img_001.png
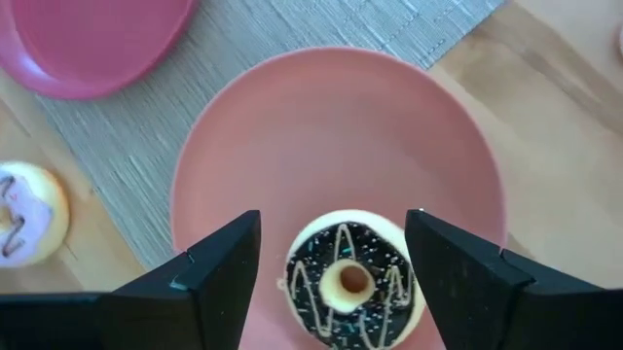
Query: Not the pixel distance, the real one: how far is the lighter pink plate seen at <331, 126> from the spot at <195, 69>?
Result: approx. 4.5 inches
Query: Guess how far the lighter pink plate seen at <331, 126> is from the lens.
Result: approx. 8.2 inches
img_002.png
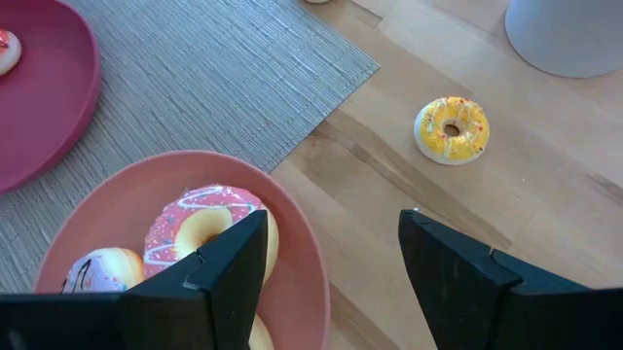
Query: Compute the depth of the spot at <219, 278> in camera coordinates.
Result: approx. 2.4 inches
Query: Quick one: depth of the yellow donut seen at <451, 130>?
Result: approx. 8.9 inches
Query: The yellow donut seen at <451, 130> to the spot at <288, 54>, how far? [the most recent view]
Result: approx. 5.7 inches
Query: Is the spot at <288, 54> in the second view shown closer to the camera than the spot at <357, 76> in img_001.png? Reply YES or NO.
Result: NO
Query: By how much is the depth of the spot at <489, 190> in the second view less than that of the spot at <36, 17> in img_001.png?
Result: 1.7 inches
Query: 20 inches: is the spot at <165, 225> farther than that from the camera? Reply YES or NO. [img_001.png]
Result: NO
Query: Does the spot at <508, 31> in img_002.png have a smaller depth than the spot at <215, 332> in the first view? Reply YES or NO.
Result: NO
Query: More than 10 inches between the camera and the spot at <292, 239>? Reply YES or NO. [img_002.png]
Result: NO
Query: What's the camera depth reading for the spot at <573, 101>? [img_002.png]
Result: approx. 8.9 inches
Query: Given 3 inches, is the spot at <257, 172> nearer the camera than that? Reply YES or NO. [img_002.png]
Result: NO
